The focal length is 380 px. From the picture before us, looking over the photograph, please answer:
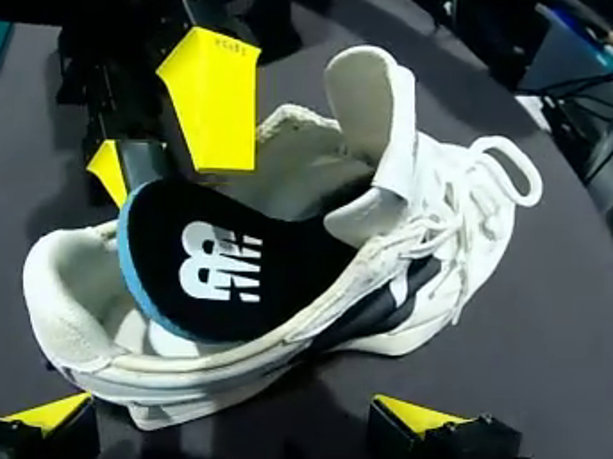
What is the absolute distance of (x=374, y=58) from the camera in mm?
103

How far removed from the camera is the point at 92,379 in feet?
0.338

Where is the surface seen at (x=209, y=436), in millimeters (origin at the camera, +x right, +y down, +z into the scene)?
(-49, 111, 177)

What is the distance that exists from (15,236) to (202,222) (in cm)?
20.5

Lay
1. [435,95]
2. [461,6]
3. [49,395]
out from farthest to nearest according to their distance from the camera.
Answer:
1. [461,6]
2. [435,95]
3. [49,395]

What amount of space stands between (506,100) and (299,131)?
0.373m

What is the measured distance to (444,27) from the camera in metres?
0.476

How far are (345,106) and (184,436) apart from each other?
7.06 inches

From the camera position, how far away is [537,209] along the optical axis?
0.307 meters

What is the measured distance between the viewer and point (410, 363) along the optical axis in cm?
21.6

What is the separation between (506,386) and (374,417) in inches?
6.89

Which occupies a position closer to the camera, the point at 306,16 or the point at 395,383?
the point at 395,383

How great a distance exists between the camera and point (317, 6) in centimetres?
44.4

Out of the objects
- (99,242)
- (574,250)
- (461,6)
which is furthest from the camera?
(461,6)

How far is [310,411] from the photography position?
193 millimetres

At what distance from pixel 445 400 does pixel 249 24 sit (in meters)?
0.418

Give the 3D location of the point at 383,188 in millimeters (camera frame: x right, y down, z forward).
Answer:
(21, -11, 101)

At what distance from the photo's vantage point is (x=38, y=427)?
0.058 meters

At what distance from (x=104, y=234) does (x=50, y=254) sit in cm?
2.9

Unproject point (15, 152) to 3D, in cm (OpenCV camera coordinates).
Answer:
(-24.9, -7.5, 25.4)

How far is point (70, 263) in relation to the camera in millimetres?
103

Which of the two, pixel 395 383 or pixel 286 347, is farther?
pixel 395 383

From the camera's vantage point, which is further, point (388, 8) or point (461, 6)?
point (461, 6)
